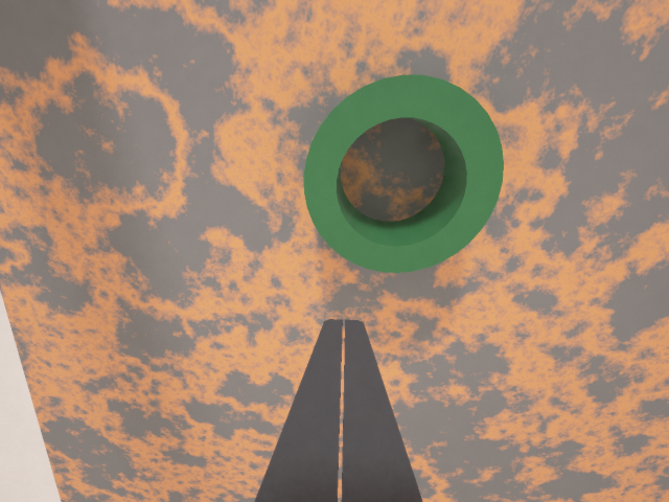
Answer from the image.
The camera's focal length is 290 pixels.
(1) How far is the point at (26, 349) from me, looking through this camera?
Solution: 32.8 cm.
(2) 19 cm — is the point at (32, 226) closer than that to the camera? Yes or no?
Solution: No.
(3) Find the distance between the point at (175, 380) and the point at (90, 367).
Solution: 9.9 cm.
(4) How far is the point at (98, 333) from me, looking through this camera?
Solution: 30.8 cm.
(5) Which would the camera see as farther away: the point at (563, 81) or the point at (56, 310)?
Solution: The point at (56, 310).
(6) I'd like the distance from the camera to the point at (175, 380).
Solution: 33.1 cm.
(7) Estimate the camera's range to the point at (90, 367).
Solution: 33.2 cm.
